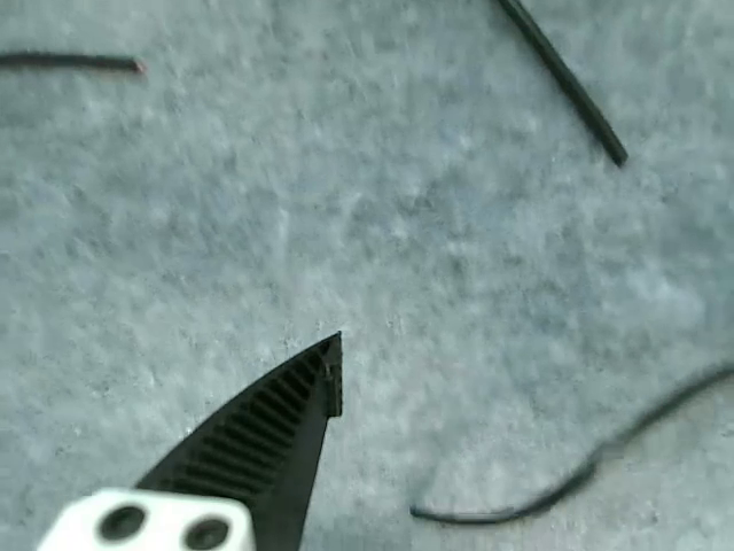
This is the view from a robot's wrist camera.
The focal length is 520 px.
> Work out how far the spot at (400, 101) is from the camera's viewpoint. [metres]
roughly 0.152 m
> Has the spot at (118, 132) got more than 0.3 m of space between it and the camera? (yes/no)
no
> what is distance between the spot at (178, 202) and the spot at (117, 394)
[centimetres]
roughly 7.5 cm
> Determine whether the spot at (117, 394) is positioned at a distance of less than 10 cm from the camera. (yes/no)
no
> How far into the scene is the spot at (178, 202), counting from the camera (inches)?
roughly 6.5 in
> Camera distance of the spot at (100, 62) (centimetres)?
roughly 15.6 cm
